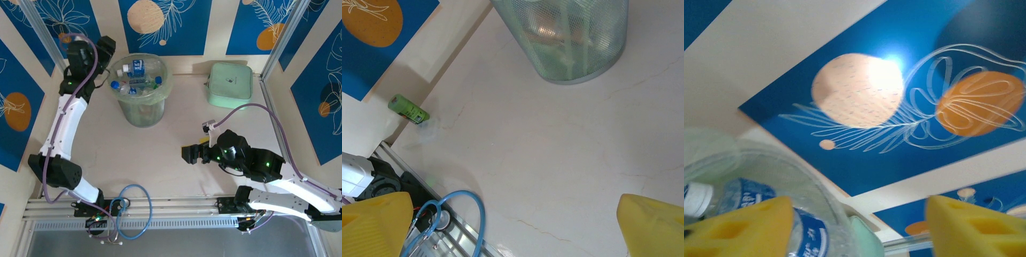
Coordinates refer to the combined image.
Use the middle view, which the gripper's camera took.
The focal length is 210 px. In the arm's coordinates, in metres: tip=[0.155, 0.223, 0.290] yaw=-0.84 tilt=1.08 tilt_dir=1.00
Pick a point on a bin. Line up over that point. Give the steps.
Bin: pixel (572, 43)
Spot straight below the gripper: (597, 240)
Offset right in the image ≈ 0.030 m, ignoring height (the point only appears left of the landing spot because of the viewpoint)
Offset up in the image ≈ 0.293 m
Image right, in the arm's axes = (cos(yaw), sin(yaw)) = (cos(-0.84), sin(-0.84)) = (0.667, -0.745)
Image up, in the arm's axes = (-sin(yaw), cos(yaw)) = (0.745, 0.667)
Move = offset right × image right + offset up × image up = 0.030 × (0.667, -0.745) + 0.293 × (0.745, 0.667) = (0.238, 0.173) m
Target = tip + move = (0.155, 0.223) + (0.238, 0.173) = (0.393, 0.396) m
Distance to move = √(0.238² + 0.173²) = 0.294 m
Already lined up (within 0.02 m)? 0.294 ≥ 0.02, so no
